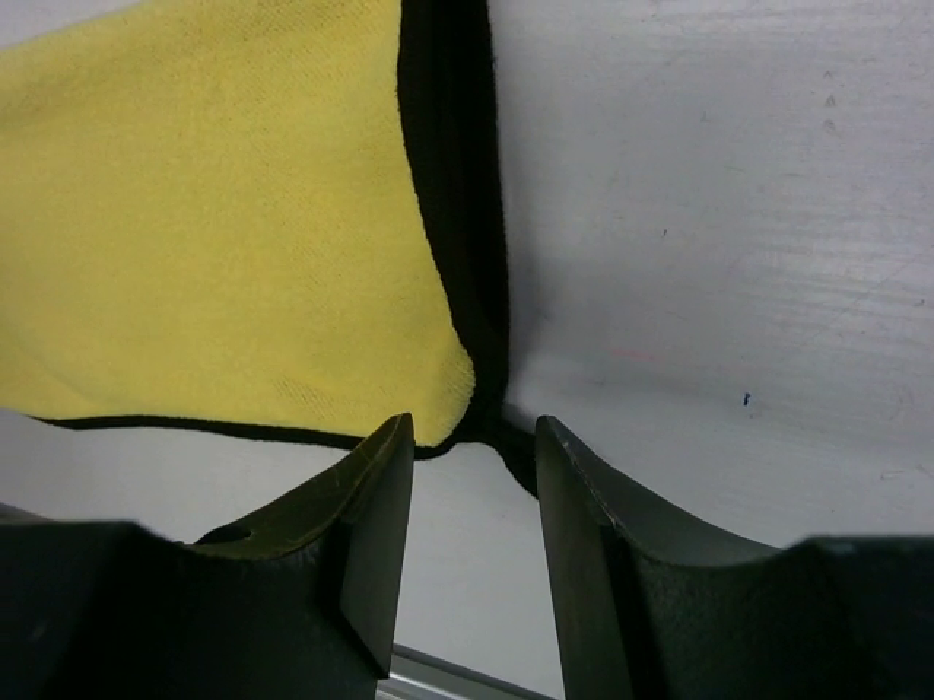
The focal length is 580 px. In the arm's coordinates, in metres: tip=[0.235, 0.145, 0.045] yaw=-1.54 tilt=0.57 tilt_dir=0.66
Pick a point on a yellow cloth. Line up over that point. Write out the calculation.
Yellow cloth: at (215, 254)
Where the gripper would land: (515, 370)
Error right in the image ≈ -0.109 m
Error up in the image ≈ 0.028 m
Image right, in the arm's axes = (cos(yaw), sin(yaw)) = (cos(-1.54), sin(-1.54)) = (0.031, -1.000)
Image up, in the arm's axes = (-sin(yaw), cos(yaw)) = (1.000, 0.031)
Move = error right * image right + error up * image up = -0.109 * (0.031, -1.000) + 0.028 * (1.000, 0.031) = (0.025, 0.110) m
Target = tip + move = (0.235, 0.145) + (0.025, 0.110) = (0.260, 0.255) m
Length of the move = sqrt(0.025^2 + 0.110^2) = 0.113 m
Already lined up (within 0.02 m)? 0.113 >= 0.02, so no
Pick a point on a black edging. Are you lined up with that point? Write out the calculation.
Black edging: at (445, 40)
Where the gripper would land: (515, 370)
Error right in the image ≈ -0.018 m
Error up in the image ≈ 0.092 m
Image right, in the arm's axes = (cos(yaw), sin(yaw)) = (cos(-1.54), sin(-1.54)) = (0.031, -1.000)
Image up, in the arm's axes = (-sin(yaw), cos(yaw)) = (1.000, 0.031)
Move = error right * image right + error up * image up = -0.018 * (0.031, -1.000) + 0.092 * (1.000, 0.031) = (0.091, 0.021) m
Target = tip + move = (0.235, 0.145) + (0.091, 0.021) = (0.326, 0.166) m
Length of the move = sqrt(0.091^2 + 0.021^2) = 0.093 m
Lined up (within 0.02 m)? 0.093 >= 0.02, so no
